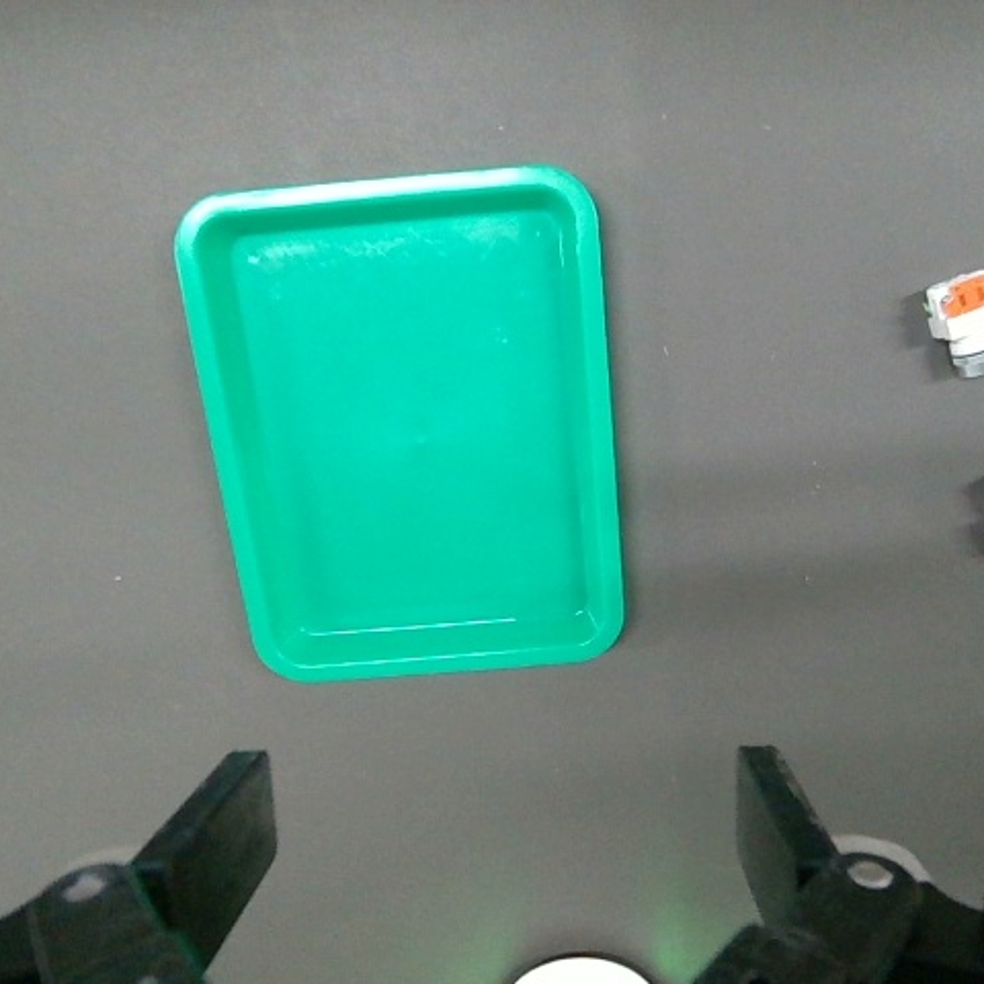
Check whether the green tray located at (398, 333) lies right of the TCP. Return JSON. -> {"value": false}
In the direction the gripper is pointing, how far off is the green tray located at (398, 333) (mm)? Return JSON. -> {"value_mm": 381}
